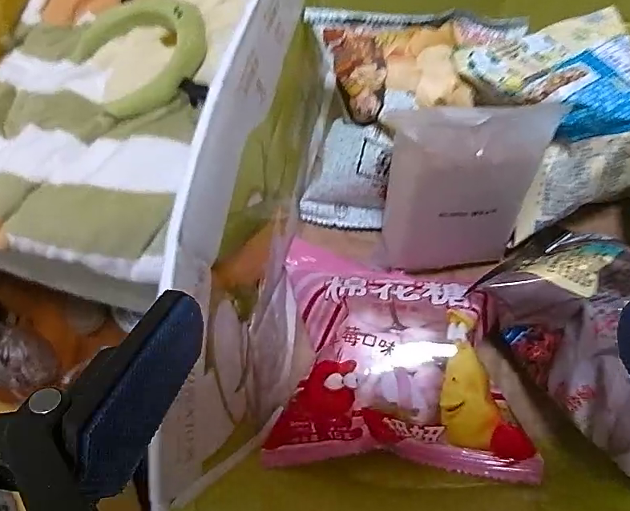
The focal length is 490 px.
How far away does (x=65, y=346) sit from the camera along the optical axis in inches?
43.05

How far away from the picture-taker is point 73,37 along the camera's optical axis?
602 mm

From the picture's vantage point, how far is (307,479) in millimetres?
200

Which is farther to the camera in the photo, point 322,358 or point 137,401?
point 322,358

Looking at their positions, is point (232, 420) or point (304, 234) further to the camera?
point (304, 234)

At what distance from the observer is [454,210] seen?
0.226 metres

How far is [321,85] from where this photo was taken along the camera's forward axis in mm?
286

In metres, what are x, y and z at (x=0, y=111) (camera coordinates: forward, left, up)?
(0.568, 0.449, 0.168)

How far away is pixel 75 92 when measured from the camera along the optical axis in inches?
22.47

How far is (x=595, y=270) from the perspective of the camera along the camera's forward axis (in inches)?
7.23

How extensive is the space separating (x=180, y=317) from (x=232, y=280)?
0.092 m

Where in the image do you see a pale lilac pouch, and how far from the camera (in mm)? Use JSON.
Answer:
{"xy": [462, 188], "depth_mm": 216}

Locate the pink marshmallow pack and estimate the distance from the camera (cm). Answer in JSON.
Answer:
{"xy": [405, 380], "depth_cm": 19.2}

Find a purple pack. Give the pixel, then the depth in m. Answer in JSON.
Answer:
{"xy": [582, 316], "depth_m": 0.182}

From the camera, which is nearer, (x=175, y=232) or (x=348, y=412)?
(x=175, y=232)

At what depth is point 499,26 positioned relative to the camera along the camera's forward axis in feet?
0.783

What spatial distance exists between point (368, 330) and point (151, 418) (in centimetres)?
12.1

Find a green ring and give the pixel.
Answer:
(149, 52)

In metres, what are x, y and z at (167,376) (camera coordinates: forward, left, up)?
(0.100, 0.032, -0.026)

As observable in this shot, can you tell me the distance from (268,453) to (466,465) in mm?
84

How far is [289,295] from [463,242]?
9.2 centimetres
